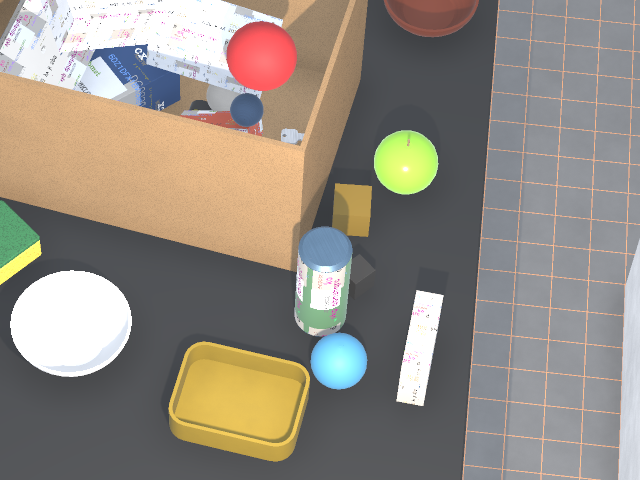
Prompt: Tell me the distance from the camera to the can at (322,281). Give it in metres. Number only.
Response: 2.18

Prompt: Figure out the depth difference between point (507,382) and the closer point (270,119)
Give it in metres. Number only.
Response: 0.64

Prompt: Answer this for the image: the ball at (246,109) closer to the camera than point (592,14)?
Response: yep

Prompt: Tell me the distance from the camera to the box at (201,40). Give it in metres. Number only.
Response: 2.29

